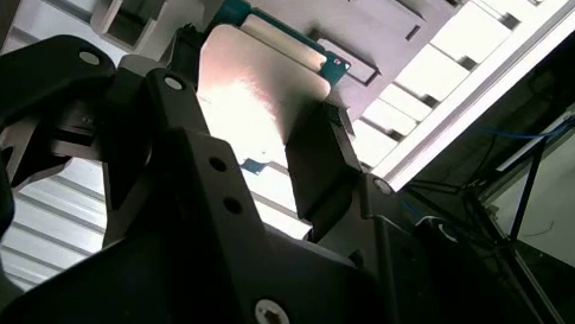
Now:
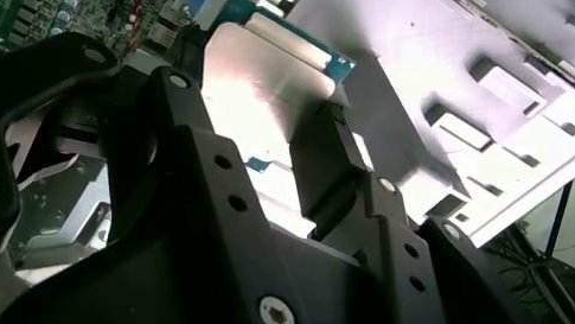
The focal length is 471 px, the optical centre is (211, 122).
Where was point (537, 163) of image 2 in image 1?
[437, 103]
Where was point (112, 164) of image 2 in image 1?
on the gripper
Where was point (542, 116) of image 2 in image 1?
[432, 47]
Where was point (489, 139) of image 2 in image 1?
[374, 71]
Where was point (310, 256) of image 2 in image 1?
on the gripper
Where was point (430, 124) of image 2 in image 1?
hidden
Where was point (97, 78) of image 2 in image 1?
on the gripper
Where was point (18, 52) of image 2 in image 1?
on the gripper
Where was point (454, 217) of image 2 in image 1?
hidden
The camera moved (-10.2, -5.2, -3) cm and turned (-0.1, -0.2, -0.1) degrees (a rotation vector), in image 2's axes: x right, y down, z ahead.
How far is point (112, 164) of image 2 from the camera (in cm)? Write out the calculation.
In image 1: it moves with the camera, so can't triangulate
Estimated depth ~ 10.9 cm
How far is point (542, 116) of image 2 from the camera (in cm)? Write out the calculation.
In image 1: (432, 47)
Lens distortion: small
With the camera's turn undone = (432, 47) rotated by (0.1, 0.2, 0.1) degrees = (434, 46)
Disparity in x = 434 - 542 = -108 px
Pixels from centre = 434 - 211 = 223 px
Depth = (focal length * move right - pixels from centre * move ahead) / disparity = (471 * (-10.2) - 223 * (-3)) / (-108) = (-4804.2 - (-669)) / (-108) = -4135.2 / (-108) = 38.3 cm
